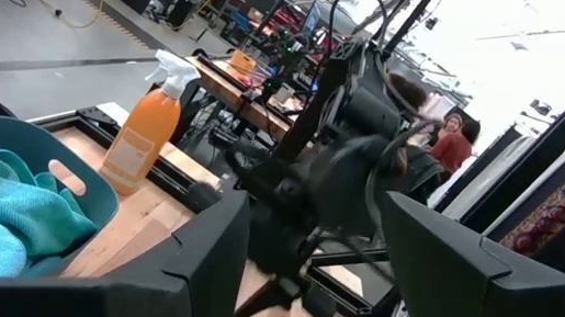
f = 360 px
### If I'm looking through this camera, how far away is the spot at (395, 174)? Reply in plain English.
The range from the camera to the spot at (395, 174) is 11 inches.

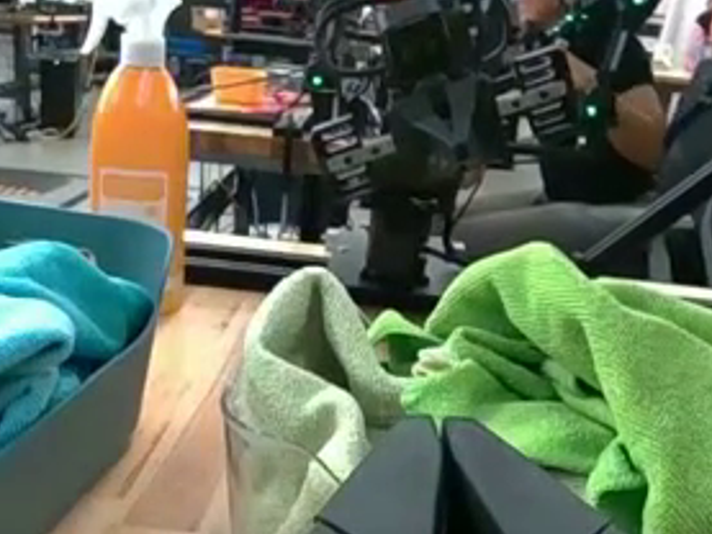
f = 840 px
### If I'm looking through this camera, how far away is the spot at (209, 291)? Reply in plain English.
The range from the camera to the spot at (209, 291) is 30 inches.

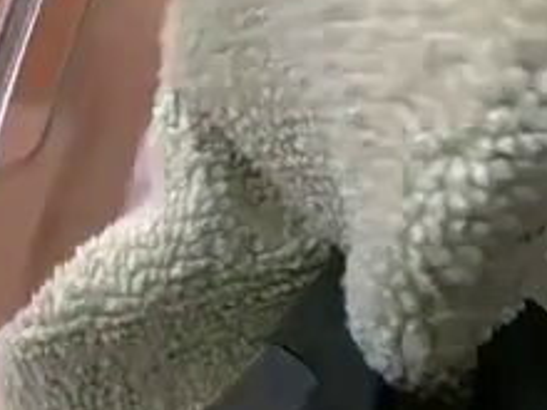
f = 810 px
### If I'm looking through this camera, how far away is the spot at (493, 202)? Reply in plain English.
The range from the camera to the spot at (493, 202) is 3 inches.

